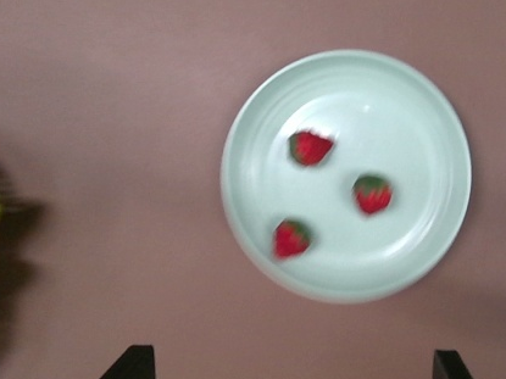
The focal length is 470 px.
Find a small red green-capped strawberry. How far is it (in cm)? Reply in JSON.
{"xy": [373, 193], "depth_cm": 37.0}
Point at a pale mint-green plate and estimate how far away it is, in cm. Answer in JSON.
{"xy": [395, 128], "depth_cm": 38.8}
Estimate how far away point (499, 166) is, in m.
0.384
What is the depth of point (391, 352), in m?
0.414
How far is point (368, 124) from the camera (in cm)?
39.1
